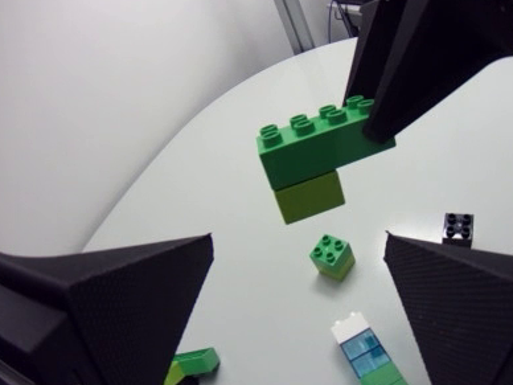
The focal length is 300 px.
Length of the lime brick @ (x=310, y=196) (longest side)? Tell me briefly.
Somewhere around 0.031 m.

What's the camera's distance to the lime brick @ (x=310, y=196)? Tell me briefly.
About 0.140 m from the camera.

